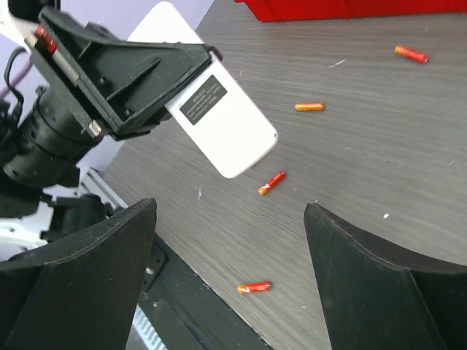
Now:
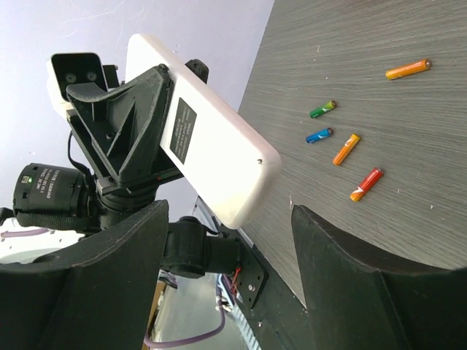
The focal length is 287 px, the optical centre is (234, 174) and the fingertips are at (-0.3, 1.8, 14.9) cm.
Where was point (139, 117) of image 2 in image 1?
[158, 76]
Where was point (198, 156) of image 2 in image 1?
[213, 123]
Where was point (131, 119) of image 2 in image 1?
[146, 75]
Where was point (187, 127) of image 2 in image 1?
[212, 99]
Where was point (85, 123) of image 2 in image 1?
[72, 57]
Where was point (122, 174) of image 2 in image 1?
[129, 121]
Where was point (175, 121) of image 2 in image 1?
[197, 90]
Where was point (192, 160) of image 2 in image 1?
[205, 124]
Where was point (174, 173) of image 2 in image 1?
[147, 129]
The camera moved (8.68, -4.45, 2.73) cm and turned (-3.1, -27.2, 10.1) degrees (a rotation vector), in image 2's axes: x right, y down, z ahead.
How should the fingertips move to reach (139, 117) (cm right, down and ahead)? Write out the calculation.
Same point in image 1: (158, 76)
Lens distortion: small
With the camera's turn undone = (158, 76) rotated by (3.1, 27.2, -10.1) degrees = (279, 64)
Parallax in x = 279 - 139 = 140 px
Pixels from centre = 279 - 234 = 45 px
Depth = (focal length · move right - pixels from centre · move ahead) / parallax = (287 · 8.68 - 45 · 2.73) / 140 = (2491.16 - 122.85) / 140 = 2368.31 / 140 = 16.9 cm
Right of the camera = (x - centre x) · depth / focal length = (139 - 234) · 16.9 / 287 = -5.6 cm
Down from the camera = (y - centre y) · depth / focal length = (117 - 174) · 16.9 / 287 = -3.4 cm
From the fingertips = (right, down, depth) - fingertips = (-5.6, -3.4, 16.9) - (-0.3, 1.8, 14.9) = (-5.3, -5.2, 2.0) cm
Between the fingers? no
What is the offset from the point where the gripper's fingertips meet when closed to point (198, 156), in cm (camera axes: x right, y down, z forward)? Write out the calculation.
Same point in image 1: (213, 123)
Lens distortion: small
With the camera's turn undone = (213, 123) rotated by (3.1, 27.2, -10.1) degrees = (344, 94)
Parallax in x = 344 - 198 = 146 px
Pixels from centre = 344 - 234 = 110 px
Depth = (focal length · move right - pixels from centre · move ahead) / parallax = (287 · 8.68 - 110 · 2.73) / 146 = (2491.16 - 300.3) / 146 = 2190.86 / 146 = 15.0 cm
Right of the camera = (x - centre x) · depth / focal length = (198 - 234) · 15.0 / 287 = -1.9 cm
Down from the camera = (y - centre y) · depth / focal length = (156 - 174) · 15.0 / 287 = -0.9 cm
From the fingertips = (right, down, depth) - fingertips = (-1.9, -0.9, 15.0) - (-0.3, 1.8, 14.9) = (-1.6, -2.7, 0.1) cm
Between the fingers? no
